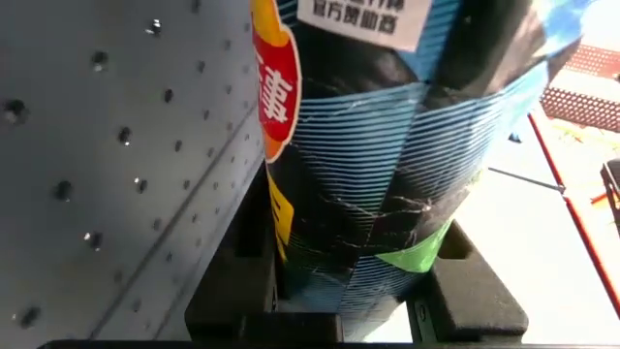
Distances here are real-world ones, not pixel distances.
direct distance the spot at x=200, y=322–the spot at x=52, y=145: 50 mm.
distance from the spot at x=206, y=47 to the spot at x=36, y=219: 83 mm.
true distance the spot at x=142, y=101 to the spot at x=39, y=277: 53 mm.
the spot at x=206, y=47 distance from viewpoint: 123 mm.
